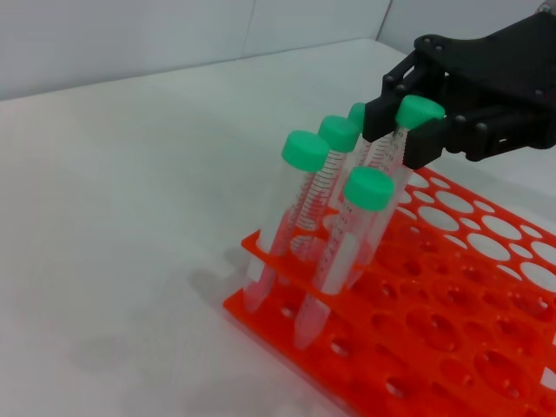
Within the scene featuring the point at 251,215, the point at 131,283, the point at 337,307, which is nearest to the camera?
the point at 337,307

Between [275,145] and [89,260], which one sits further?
[275,145]

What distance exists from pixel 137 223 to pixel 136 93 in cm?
19.8

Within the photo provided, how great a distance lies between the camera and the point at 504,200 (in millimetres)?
542

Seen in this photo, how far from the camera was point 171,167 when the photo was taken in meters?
0.418

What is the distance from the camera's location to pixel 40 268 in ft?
0.974

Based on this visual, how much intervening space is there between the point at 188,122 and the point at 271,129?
85mm

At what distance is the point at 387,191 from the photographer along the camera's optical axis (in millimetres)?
236

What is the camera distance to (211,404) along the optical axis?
0.845 ft

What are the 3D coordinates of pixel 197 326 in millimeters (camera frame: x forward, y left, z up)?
(294, 41, -64)

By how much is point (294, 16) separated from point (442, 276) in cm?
48.3

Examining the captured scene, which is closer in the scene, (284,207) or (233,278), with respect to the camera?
(284,207)

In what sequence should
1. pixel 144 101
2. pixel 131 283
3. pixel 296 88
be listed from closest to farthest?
pixel 131 283 < pixel 144 101 < pixel 296 88

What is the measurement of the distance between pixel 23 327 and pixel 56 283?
3.4cm

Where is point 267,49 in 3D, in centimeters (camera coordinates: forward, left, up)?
(68.3, 0.7, 20.7)

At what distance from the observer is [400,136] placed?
28.7 centimetres

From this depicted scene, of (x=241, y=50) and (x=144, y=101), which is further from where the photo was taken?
(x=241, y=50)

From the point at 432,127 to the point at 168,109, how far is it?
12.09 inches

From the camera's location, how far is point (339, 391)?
277mm

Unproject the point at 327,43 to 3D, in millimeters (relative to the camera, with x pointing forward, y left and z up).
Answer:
(802, -84, 253)

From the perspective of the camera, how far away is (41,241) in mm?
315

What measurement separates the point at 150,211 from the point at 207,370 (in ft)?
0.438

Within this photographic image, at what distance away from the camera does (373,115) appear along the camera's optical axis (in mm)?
280
